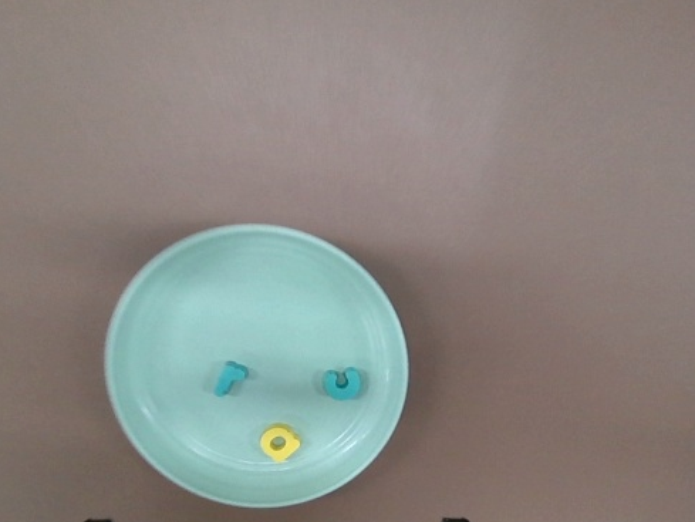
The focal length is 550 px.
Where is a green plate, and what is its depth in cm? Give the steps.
Pixel: (270, 300)
Endpoints: (105, 366), (407, 366)
Span in pixels = 407 - 105 = 302 px
Actual span ≈ 19.7 cm
Distance from the camera = focal length × actual span / span in pixels = 550 × 19.7 / 302 = 35.9 cm
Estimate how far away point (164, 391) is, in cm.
38.3
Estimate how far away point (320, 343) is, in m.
0.377
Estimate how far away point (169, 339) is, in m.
0.374
